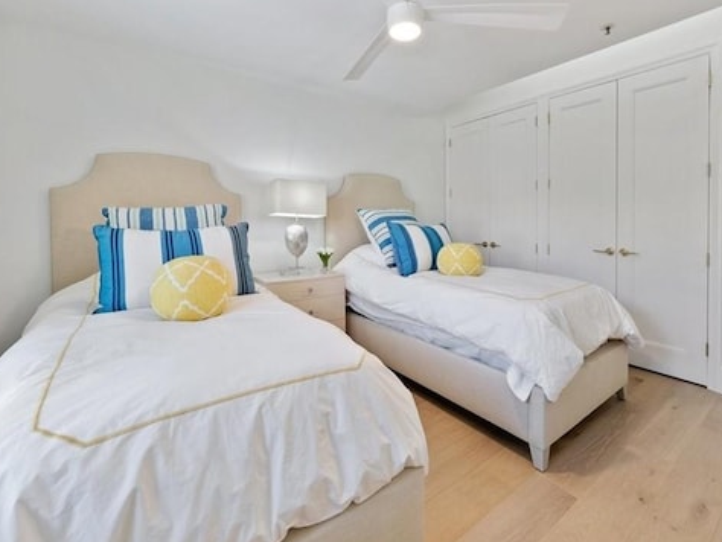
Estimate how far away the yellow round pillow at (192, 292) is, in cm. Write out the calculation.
Endpoints: (150, 288), (234, 288)
Physical size ≈ 32.9 cm
Apparent size = 234 - 150 = 84 px
Focal length ≈ 360 px
Distance = focal length · physical size / apparent size = 360 · 32.9 / 84 = 141.0 cm
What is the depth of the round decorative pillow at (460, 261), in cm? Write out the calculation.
Endpoints: (436, 260), (484, 260)
Physical size ≈ 32.8 cm
Apparent size = 484 - 436 = 48 px
Distance = focal length · physical size / apparent size = 360 · 32.8 / 48 = 246.0 cm
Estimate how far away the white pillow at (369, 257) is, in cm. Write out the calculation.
Endpoints: (350, 251), (389, 267)
Physical size ≈ 34.1 cm
Apparent size = √((389 - 350)² + (267 - 251)²) = 42 px
Distance = focal length · physical size / apparent size = 360 · 34.1 / 42 = 292.3 cm
